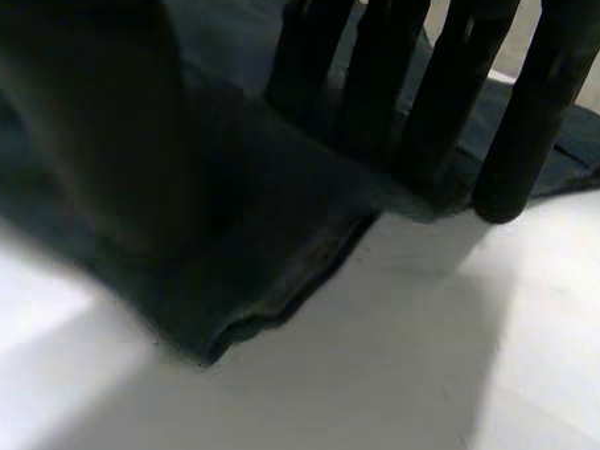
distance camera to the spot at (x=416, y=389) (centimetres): 13.6
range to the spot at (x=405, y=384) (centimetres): 13.7
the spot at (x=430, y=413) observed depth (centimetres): 13.2
